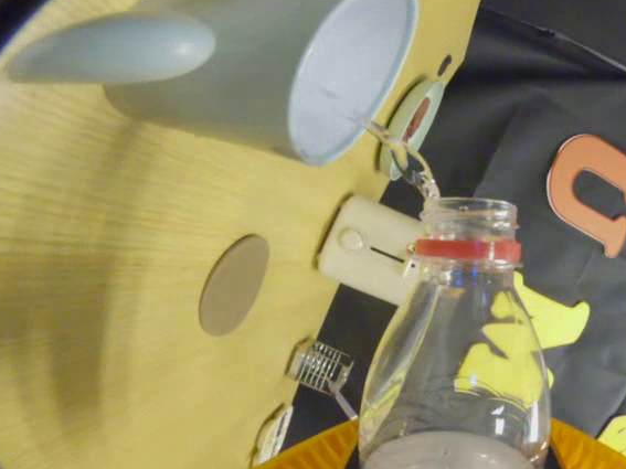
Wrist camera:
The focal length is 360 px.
Prompt: Locate a bottle and estimate the distance from the camera (mm).
Response: (453,388), 79 millimeters

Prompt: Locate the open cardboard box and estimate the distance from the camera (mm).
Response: Not in the image

